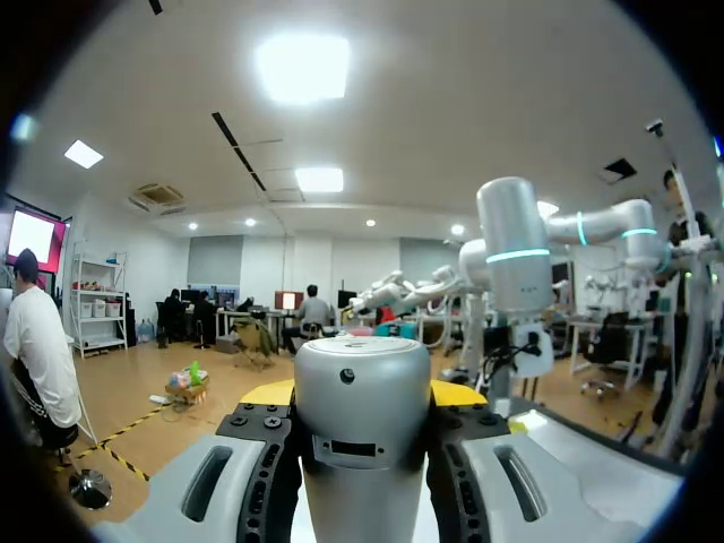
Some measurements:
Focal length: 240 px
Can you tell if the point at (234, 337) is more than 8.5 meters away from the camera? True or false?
False.

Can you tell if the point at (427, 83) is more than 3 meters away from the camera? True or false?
False.

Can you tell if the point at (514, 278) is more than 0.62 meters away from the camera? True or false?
False.

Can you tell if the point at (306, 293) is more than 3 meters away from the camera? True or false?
True.

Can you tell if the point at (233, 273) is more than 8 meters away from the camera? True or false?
False.

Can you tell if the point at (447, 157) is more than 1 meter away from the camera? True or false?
True.

